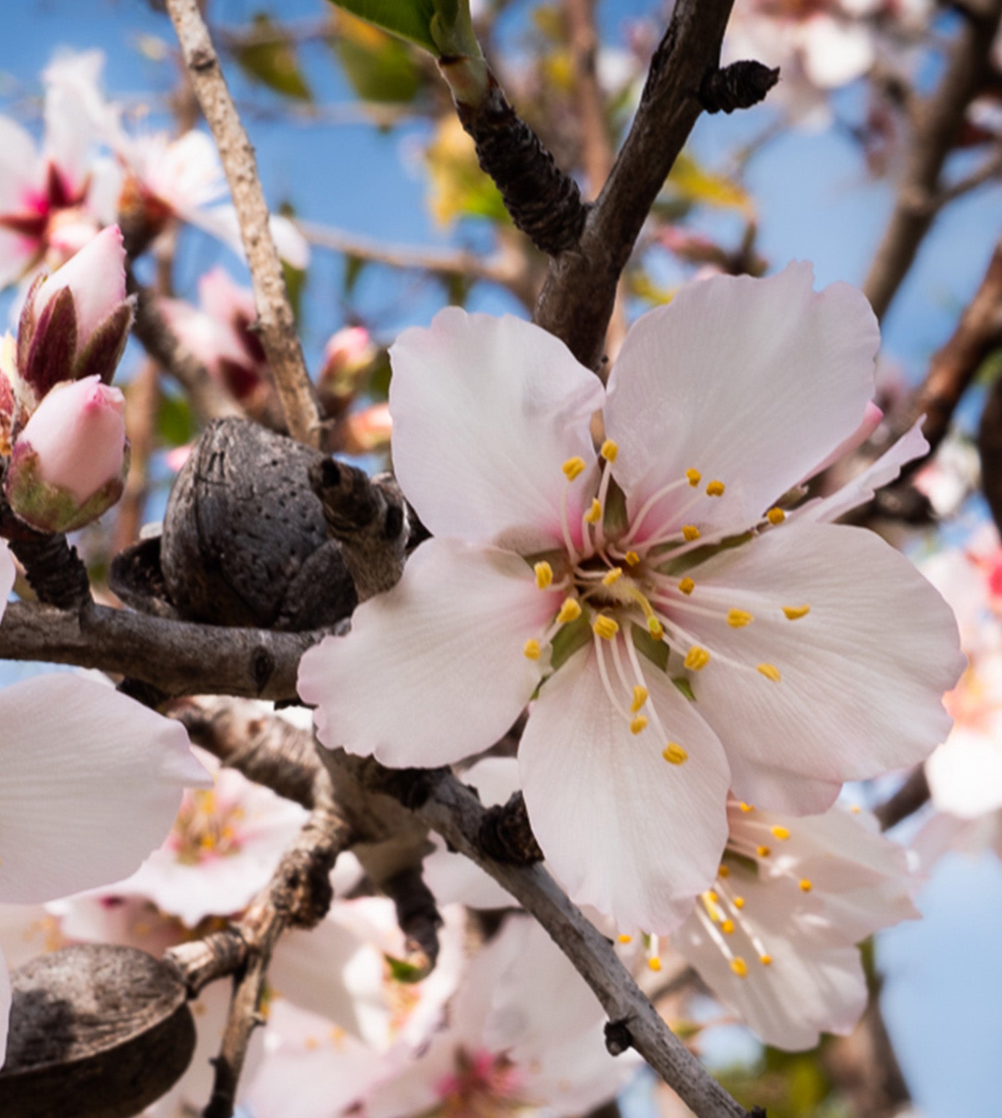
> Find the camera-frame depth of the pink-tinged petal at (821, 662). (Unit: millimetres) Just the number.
110
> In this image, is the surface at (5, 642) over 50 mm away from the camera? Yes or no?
Yes
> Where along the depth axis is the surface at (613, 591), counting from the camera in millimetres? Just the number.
118
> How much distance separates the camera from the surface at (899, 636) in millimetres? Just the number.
107
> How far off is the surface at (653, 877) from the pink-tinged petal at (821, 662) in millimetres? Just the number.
17
